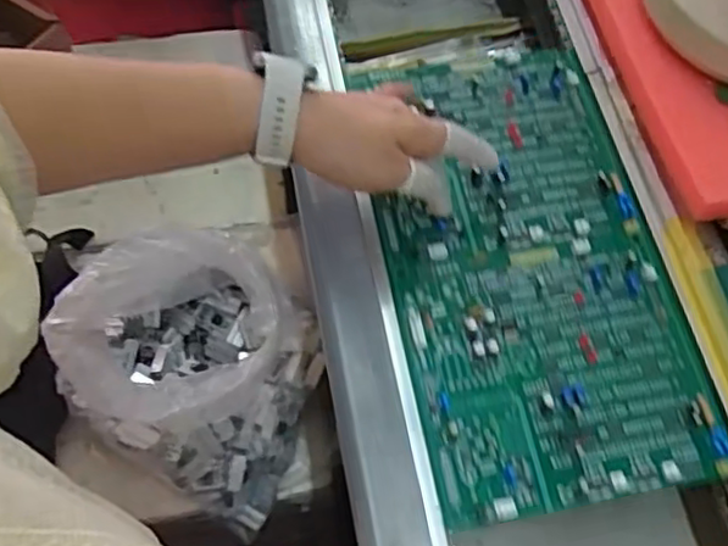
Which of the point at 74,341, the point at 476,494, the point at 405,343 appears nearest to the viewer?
the point at 476,494

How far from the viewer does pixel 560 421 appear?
454mm

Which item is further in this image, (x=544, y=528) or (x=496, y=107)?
(x=496, y=107)

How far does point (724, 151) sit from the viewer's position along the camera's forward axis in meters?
0.51

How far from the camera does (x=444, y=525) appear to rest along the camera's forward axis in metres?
0.42

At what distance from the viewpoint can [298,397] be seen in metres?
0.63

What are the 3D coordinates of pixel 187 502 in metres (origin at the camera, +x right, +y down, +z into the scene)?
(-0.152, 0.201, 0.654)

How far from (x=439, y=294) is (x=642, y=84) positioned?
23.4cm

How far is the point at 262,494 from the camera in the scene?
0.64m

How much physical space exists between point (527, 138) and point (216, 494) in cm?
37.7

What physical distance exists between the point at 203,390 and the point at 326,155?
21.6 centimetres

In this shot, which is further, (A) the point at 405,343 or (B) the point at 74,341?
(B) the point at 74,341

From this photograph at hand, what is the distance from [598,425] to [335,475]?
0.28m

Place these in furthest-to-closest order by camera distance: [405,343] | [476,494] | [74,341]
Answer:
[74,341]
[405,343]
[476,494]

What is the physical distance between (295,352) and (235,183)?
25.6 centimetres

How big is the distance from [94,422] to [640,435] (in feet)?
1.34

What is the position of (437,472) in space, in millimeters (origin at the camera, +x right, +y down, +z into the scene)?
(44, 119, 440)

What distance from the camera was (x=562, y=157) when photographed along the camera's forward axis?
560mm

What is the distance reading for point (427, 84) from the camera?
596mm

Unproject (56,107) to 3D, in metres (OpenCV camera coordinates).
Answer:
(-0.164, -0.088, 0.429)

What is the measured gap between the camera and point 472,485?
17.17 inches

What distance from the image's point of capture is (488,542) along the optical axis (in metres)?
0.52
